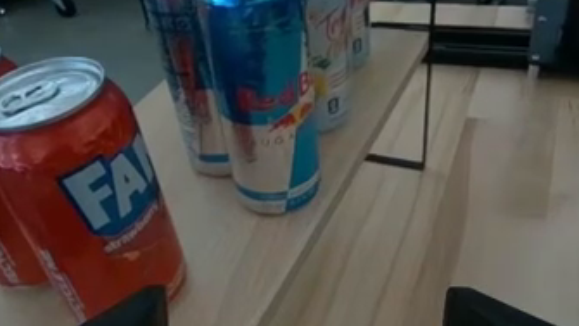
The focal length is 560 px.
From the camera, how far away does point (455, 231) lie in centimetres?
50.3

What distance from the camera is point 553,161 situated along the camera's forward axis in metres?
0.57

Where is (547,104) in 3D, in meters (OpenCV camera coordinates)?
(0.288, -0.065, 0.646)

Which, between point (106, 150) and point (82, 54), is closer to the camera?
point (106, 150)

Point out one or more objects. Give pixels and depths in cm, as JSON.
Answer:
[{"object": "shelf", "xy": [284, 250], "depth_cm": 30.5}]

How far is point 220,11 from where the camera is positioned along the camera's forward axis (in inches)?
9.98

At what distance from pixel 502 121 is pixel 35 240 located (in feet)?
1.75

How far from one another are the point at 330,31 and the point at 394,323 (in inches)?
9.00

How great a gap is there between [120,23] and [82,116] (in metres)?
3.31

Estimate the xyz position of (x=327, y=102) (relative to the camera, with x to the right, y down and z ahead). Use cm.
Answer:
(2.4, -3.9, 37.3)

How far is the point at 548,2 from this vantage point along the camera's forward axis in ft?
2.59

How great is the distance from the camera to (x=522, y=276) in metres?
0.46

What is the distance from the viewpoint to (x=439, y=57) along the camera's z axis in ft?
2.47

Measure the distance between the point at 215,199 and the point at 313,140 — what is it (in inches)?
3.04

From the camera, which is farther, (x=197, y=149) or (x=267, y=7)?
(x=197, y=149)

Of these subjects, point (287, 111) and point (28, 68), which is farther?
point (287, 111)

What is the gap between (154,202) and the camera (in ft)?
0.81

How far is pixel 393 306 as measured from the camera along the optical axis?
1.459 ft
